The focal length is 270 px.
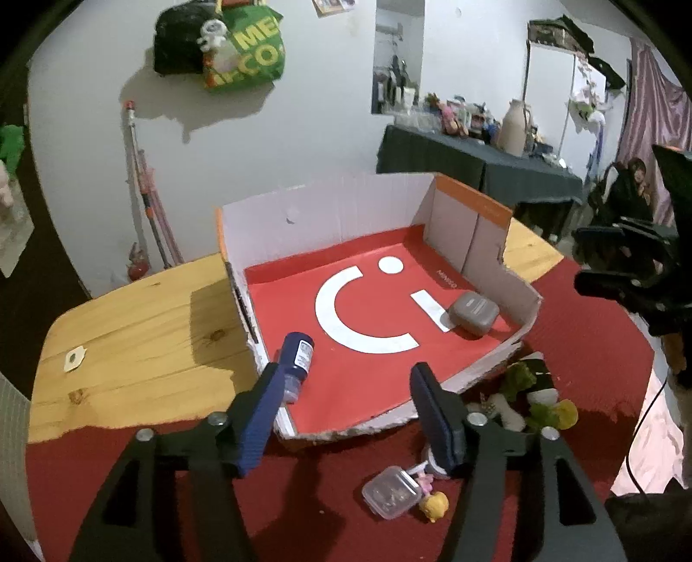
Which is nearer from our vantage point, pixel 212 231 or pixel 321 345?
pixel 321 345

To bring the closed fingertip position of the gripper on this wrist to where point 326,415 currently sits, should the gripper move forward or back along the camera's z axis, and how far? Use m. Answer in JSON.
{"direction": "forward", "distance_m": 0.064}

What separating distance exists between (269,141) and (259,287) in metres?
1.03

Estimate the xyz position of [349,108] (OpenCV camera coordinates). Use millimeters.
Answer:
(13, -924, 1039)

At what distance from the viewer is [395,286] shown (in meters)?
0.31

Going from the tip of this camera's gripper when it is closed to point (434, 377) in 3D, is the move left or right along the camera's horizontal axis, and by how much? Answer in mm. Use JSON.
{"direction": "right", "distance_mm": 35}

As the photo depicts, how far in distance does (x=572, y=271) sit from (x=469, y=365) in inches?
13.90

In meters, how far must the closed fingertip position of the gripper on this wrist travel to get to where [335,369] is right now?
0.10

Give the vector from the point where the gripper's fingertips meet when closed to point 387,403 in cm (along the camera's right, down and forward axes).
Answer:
(3.3, 4.9, 7.1)

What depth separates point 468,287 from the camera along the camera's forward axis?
0.30 m

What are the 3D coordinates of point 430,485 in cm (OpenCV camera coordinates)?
(6.1, 13.4, 15.1)

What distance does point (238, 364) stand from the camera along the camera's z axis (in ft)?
0.77

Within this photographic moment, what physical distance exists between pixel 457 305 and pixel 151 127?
126.7 cm

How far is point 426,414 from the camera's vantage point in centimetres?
8.8

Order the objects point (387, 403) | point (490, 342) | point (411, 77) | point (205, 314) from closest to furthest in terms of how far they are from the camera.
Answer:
point (387, 403)
point (490, 342)
point (205, 314)
point (411, 77)

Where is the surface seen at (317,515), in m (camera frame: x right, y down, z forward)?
(-0.020, 0.152, 0.141)

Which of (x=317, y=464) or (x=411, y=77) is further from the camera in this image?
(x=411, y=77)

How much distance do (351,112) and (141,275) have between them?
4.363 feet

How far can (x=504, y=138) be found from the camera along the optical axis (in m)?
0.97

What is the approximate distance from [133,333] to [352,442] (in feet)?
0.94

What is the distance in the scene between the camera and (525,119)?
0.82 m

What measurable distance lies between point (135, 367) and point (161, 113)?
1.10 m

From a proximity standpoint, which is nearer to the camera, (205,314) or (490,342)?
(490,342)

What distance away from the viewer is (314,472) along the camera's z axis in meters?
0.17

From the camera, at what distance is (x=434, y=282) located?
31.5cm

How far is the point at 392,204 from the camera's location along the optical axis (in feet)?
1.05

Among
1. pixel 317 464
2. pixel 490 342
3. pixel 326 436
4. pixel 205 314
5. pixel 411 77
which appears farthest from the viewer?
pixel 411 77
